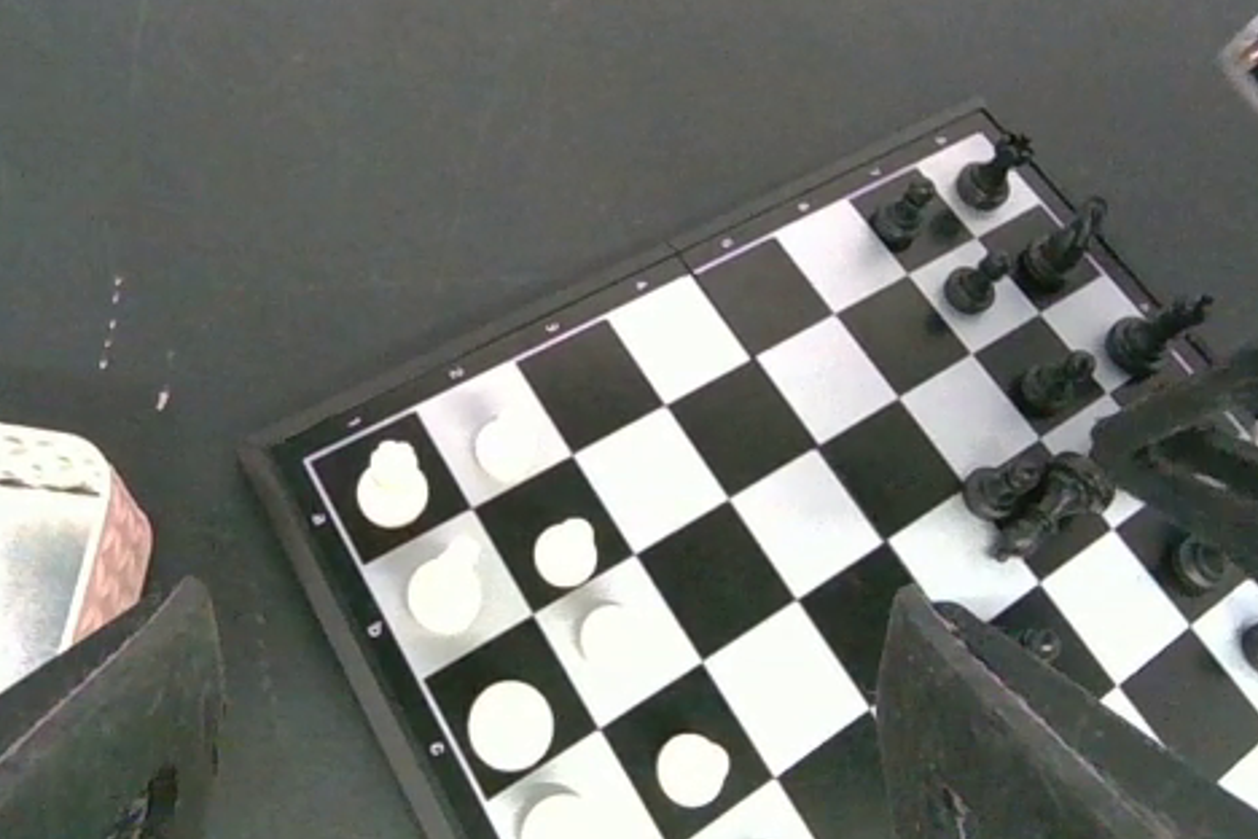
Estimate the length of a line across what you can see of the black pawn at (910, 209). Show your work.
True span ≈ 2.3 cm
Edges: (881, 239), (931, 189)
Span in pixels = sqrt((931 - 881)^2 + (239 - 189)^2) = 71 px
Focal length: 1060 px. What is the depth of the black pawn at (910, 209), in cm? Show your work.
Depth = focal length * true span / span in pixels = 1060 * 2.3 / 71 = 34.3 cm
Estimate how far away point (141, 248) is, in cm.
31.7
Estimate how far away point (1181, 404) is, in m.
0.233
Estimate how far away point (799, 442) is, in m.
0.300
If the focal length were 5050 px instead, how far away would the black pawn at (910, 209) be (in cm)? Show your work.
Depth = focal length * true span / span in pixels = 5050 * 2.3 / 71 = 163.6 cm
